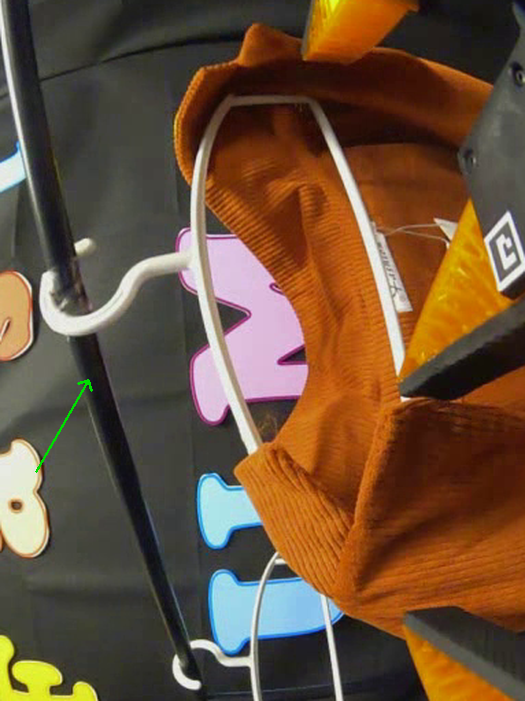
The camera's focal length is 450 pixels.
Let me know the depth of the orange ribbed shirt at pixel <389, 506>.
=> Approximately 16.0cm.
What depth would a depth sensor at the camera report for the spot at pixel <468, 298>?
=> Roughly 11.4cm.
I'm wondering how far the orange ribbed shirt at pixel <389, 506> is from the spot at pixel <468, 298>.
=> Roughly 9.1cm in a straight line.
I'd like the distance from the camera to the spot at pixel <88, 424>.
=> It's about 76.0cm away.
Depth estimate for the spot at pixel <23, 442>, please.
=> The depth is 75.5cm.
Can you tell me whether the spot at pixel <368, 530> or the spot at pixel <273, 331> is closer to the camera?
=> The spot at pixel <368, 530> sits closer.
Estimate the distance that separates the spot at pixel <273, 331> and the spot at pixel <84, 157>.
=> About 65.1cm apart.
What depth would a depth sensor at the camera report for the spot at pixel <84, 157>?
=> Looks like 88.7cm.
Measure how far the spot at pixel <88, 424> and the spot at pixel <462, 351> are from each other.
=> They're about 78.8cm apart.
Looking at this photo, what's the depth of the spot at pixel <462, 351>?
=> Depth: 11.6cm.
